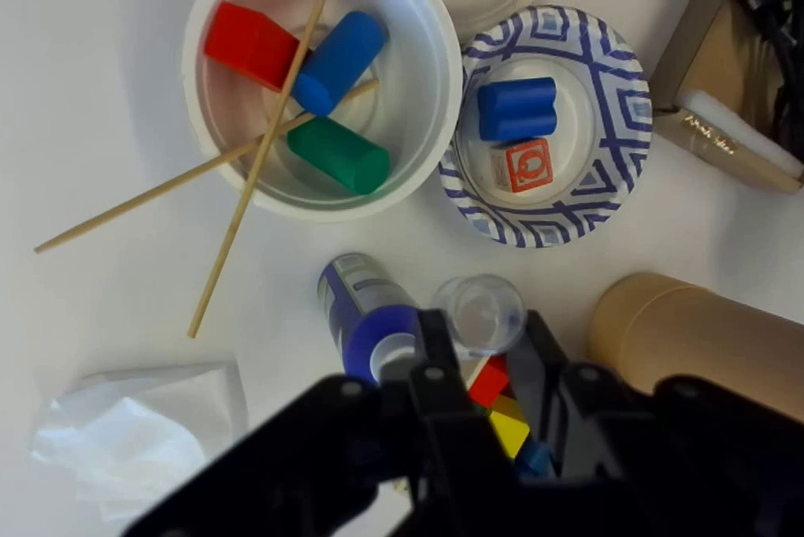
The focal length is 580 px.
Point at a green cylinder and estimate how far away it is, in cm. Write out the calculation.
Position in the image: (337, 151)
Endpoints: (302, 126), (384, 181)
Size in the image = √((384 − 302)² + (181 − 126)²) = 99 px
Physical size ≈ 6.1 cm
Depth = focal length × physical size / size in the image = 580 × 6.1 / 99 = 35.7 cm
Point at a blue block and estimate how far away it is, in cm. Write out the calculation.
Position in the image: (337, 64)
Endpoints: (318, 47), (357, 78)
Size in the image = √((357 − 318)² + (78 − 47)²) = 50 px
Physical size ≈ 2.9 cm
Depth = focal length × physical size / size in the image = 580 × 2.9 / 50 = 33.6 cm
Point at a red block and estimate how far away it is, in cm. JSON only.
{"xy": [250, 44], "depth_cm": 31.3}
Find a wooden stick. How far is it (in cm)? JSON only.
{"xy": [228, 156], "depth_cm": 31.8}
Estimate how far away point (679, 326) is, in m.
0.382
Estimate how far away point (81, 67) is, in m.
0.350
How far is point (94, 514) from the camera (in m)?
0.423
